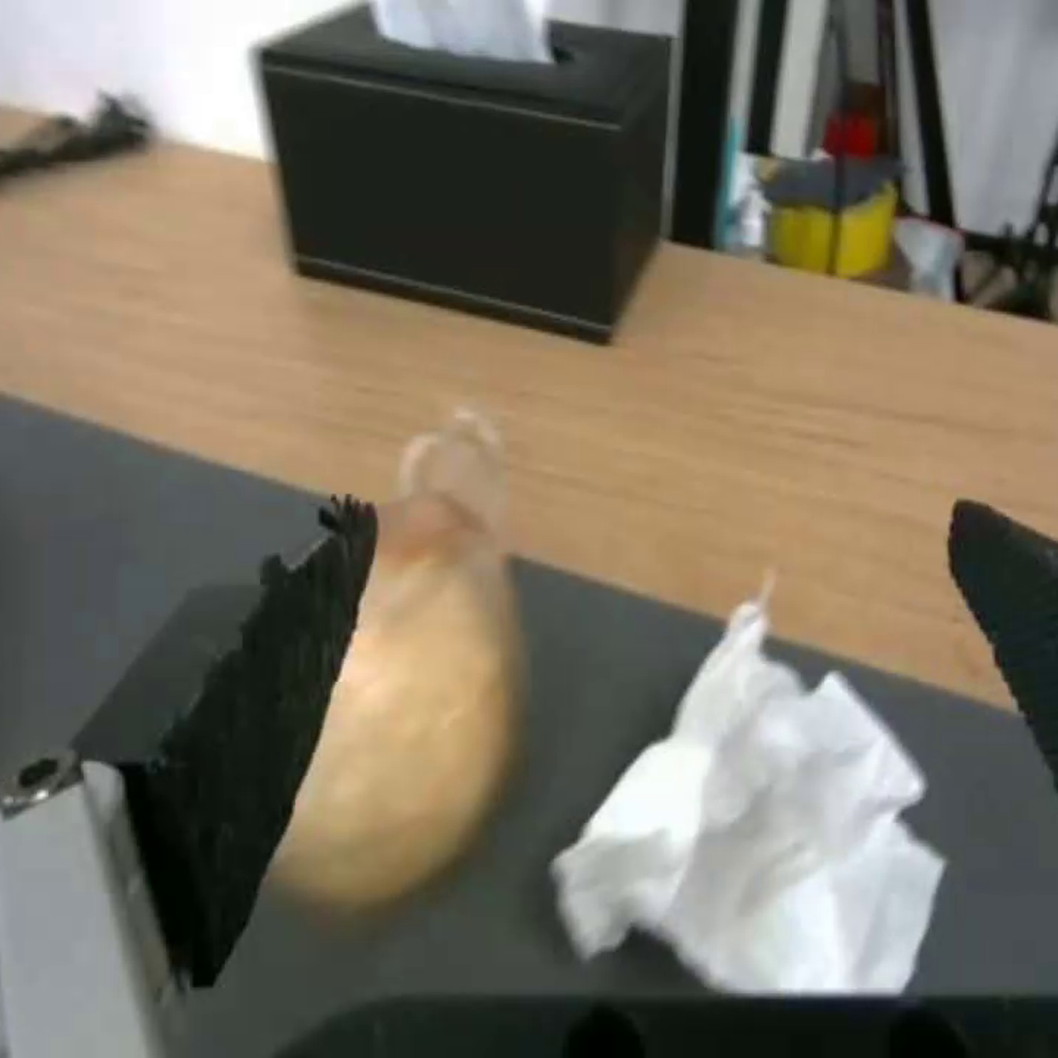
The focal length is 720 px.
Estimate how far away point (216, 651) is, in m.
0.084
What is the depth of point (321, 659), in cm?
10.4
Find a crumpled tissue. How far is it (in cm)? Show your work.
Position in the image: (760, 838)
Edge pixels: (645, 750), (919, 948)
Size in the image = √((919 - 645)² + (948 - 750)²) = 338 px
True size ≈ 8.4 cm
Distance from the camera = focal length × true size / size in the image = 720 × 8.4 / 338 = 17.9 cm
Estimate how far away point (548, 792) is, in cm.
23.0
